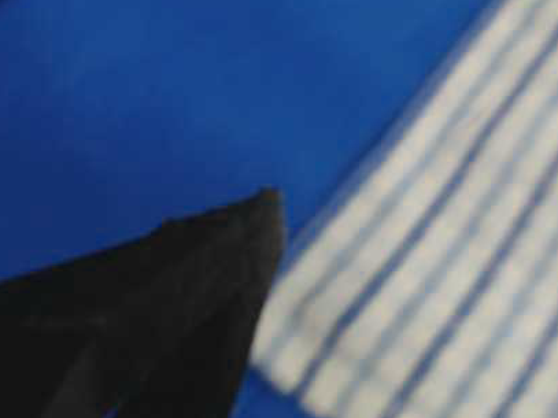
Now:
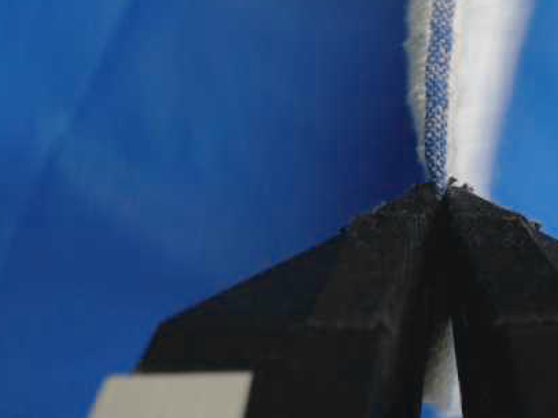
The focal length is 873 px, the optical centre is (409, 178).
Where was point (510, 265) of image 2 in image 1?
on the gripper
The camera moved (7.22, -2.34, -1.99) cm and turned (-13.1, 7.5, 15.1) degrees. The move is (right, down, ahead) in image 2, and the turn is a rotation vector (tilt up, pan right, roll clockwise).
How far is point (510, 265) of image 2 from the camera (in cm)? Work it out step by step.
Same point in image 1: it moves with the camera, so can't triangulate
Depth: about 10.2 cm
